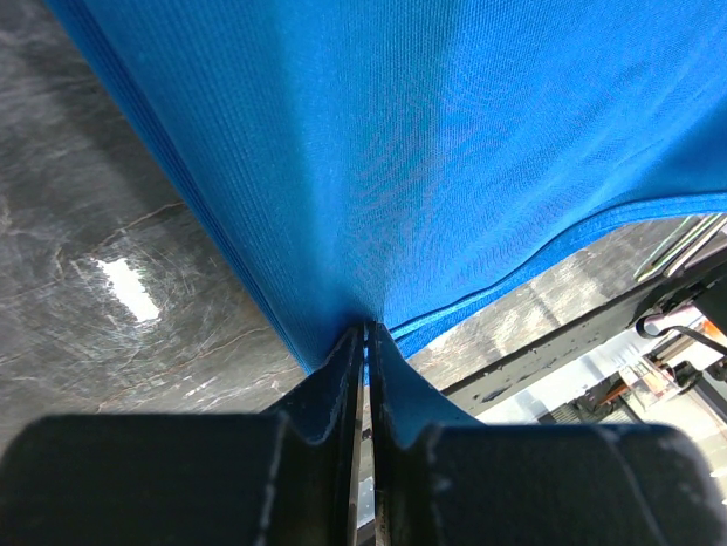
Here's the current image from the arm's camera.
**Question:** How far is the spot at pixel column 495, row 84 to the spot at pixel column 584, row 444 in cm?
**Answer:** 7.9 centimetres

**Question:** I want to know how far the spot at pixel column 717, row 161 is from the camera. Give it in cm.
**Answer:** 16.1 centimetres

**Question:** Please report the distance between the lens and the spot at pixel column 495, row 84. Give it in cm.
**Answer:** 9.2 centimetres

**Question:** What's the depth to the spot at pixel column 144, row 225 in cm?
**Answer:** 7.8 centimetres

